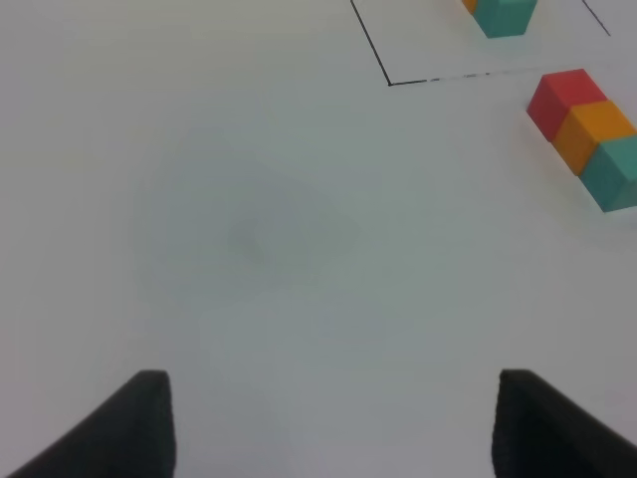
(1) which way to nudge the arm for the orange block at column 591, row 123, left or right
Solution: Horizontally, the orange block at column 591, row 123 is offset from the gripper to the right.
(2) Which way should I jog the tool to line it up with the red block at column 562, row 90, left or right?
Solution: To center on the red block at column 562, row 90, the arm must translate right.
(3) how far left or right do the fingers have to go to be in line with the teal block at column 609, row 176
Solution: Measured left/right from the fingertips, the teal block at column 609, row 176 sits 205 mm right.
(4) Tell me the distance between the camera and the red block at column 562, row 90.
Solution: As far as I can tell, the red block at column 562, row 90 is 479 mm from the camera.
